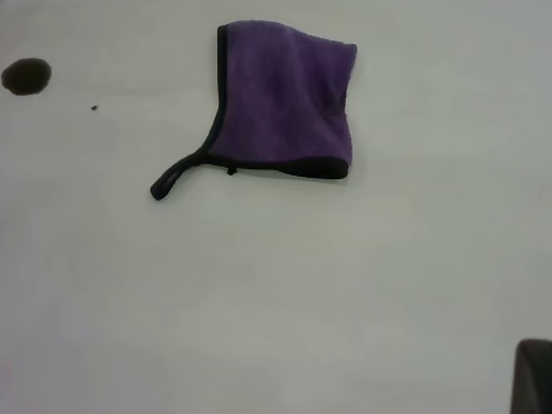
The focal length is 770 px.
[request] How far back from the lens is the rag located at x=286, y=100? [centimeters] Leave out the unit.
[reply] 56.8
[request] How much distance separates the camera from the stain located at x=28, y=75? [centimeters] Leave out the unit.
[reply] 59.5
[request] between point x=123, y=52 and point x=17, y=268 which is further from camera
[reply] point x=123, y=52
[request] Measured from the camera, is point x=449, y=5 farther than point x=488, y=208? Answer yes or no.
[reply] yes
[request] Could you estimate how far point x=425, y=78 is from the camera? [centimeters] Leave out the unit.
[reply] 58.9
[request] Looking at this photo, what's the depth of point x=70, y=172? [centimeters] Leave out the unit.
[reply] 55.0
